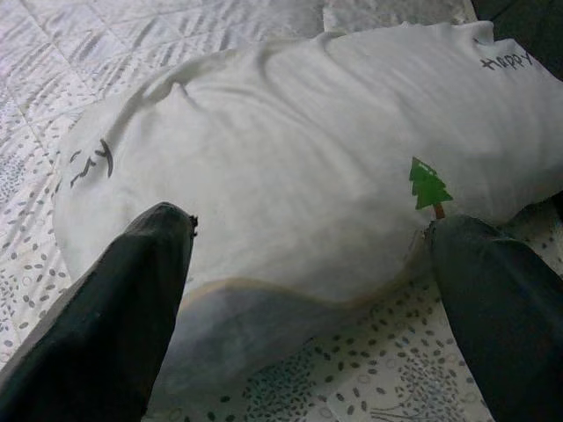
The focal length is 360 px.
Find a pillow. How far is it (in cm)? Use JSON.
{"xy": [315, 153], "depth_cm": 29.2}
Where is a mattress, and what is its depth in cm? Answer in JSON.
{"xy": [71, 53], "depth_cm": 59.7}
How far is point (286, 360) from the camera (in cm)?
35.7
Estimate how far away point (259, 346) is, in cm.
25.6
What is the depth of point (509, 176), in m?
0.342
